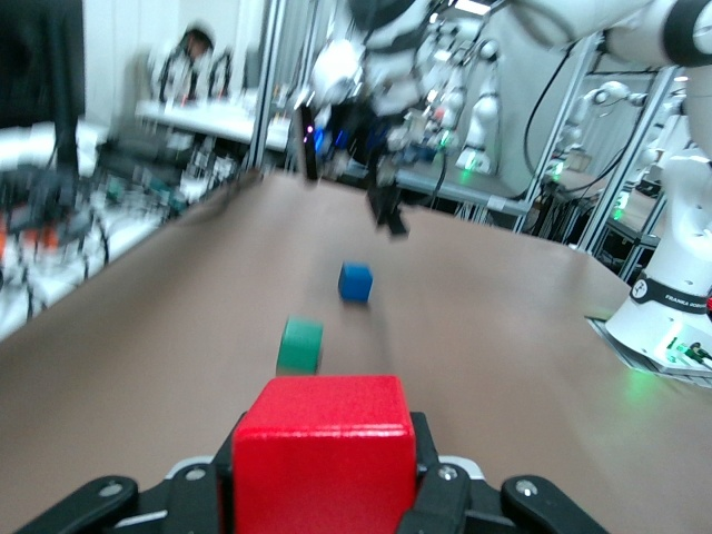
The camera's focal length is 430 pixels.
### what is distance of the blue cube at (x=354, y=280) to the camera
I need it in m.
~0.763 metres

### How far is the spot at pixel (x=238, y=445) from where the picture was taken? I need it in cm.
~11.4 centimetres

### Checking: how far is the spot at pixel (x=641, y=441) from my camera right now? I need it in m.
~0.602 metres

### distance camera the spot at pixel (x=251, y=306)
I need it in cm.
~68.2 centimetres

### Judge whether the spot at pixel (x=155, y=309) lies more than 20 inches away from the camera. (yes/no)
yes

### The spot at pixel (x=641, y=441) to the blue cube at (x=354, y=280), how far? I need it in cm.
~49.1 centimetres

